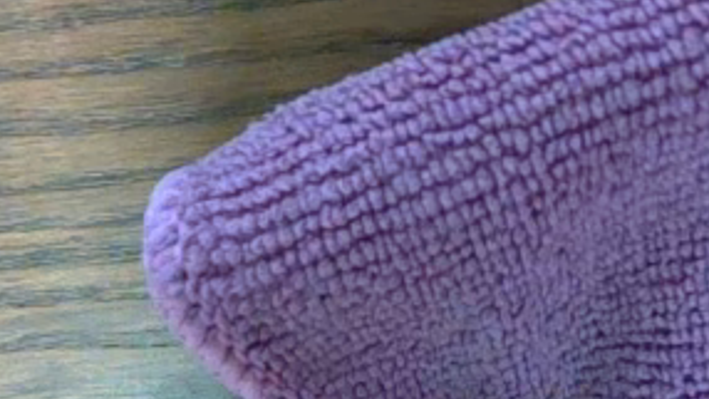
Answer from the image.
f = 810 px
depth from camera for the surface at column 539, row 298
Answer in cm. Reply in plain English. The camera is separated from the surface at column 539, row 298 by 7.4 cm.
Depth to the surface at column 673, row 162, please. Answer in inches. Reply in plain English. The z-distance from the camera to the surface at column 673, row 162 is 2.7 in.
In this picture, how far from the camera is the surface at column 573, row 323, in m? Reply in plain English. The estimated depth of the surface at column 573, row 323 from the camera is 0.076 m.
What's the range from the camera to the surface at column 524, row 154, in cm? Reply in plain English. The depth of the surface at column 524, row 154 is 6.8 cm.
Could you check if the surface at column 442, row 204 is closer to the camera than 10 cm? Yes.
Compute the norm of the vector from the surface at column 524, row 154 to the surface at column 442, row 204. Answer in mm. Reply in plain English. The Euclidean distance from the surface at column 524, row 154 to the surface at column 442, row 204 measures 8 mm.
